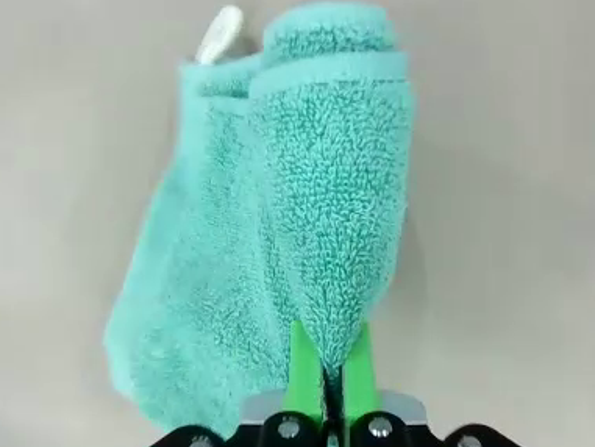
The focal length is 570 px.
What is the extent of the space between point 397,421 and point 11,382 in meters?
0.328

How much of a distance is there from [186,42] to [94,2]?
58 millimetres

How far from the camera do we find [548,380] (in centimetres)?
31.0

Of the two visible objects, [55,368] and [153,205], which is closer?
[153,205]

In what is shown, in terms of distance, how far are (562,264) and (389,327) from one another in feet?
0.340

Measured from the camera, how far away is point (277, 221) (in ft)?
0.443

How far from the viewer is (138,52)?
11.01 inches

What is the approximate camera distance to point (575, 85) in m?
0.265

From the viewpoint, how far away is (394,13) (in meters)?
0.265

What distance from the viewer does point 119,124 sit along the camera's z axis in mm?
290

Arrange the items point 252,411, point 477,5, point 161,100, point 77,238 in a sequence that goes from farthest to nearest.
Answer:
point 77,238 > point 161,100 > point 477,5 > point 252,411

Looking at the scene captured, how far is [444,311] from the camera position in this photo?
30.3cm

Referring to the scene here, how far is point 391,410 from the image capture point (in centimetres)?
11.0

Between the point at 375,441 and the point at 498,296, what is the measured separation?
223mm

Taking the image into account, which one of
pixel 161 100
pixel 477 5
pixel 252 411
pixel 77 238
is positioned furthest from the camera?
pixel 77 238

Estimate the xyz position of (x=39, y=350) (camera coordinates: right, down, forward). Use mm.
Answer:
(-165, 82, 332)

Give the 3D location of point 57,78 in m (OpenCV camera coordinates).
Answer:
(-0.133, -0.079, 0.286)

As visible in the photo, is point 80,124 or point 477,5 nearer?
point 477,5

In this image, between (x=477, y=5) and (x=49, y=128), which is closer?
(x=477, y=5)

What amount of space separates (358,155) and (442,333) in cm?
20.8

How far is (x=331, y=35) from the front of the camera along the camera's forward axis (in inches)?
5.10

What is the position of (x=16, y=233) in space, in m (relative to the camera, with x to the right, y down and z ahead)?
(-0.169, 0.007, 0.313)

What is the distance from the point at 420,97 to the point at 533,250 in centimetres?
10.4
